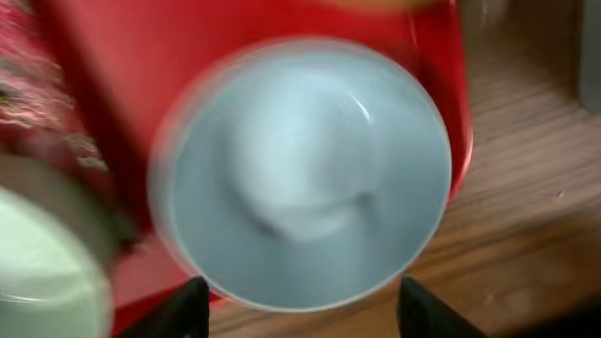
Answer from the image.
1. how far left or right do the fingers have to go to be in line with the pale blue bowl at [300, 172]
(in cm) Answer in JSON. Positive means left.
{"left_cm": 0.2}
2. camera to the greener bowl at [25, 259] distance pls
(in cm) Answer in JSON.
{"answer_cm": 17.2}
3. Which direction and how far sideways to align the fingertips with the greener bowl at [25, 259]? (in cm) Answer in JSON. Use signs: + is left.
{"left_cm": 15.0}
